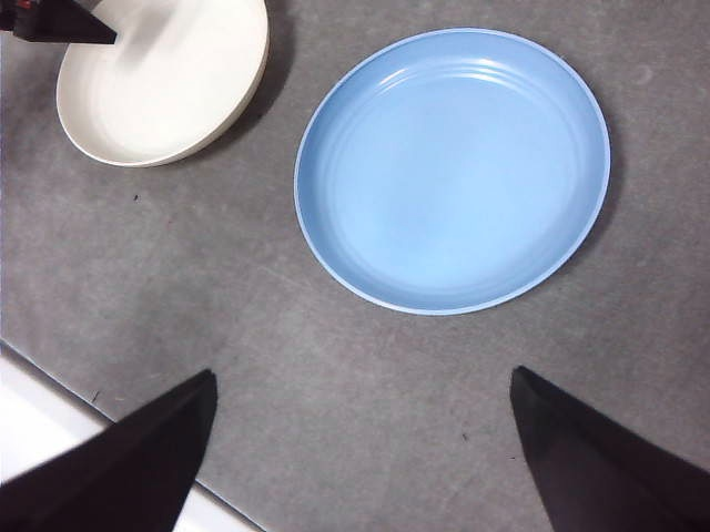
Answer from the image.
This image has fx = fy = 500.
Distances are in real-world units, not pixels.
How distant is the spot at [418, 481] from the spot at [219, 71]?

34.1 centimetres

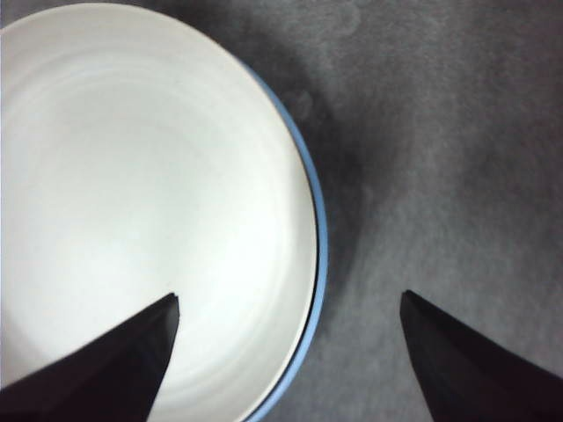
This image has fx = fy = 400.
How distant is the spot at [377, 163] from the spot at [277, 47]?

7.4 centimetres

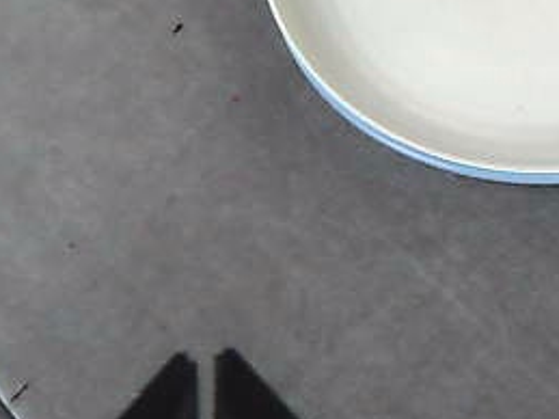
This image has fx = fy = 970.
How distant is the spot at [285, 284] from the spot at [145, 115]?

9.2 centimetres

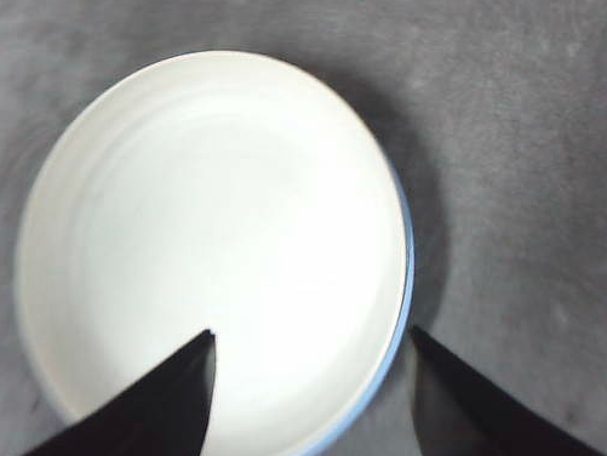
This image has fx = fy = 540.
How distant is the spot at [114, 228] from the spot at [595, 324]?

23.9 centimetres

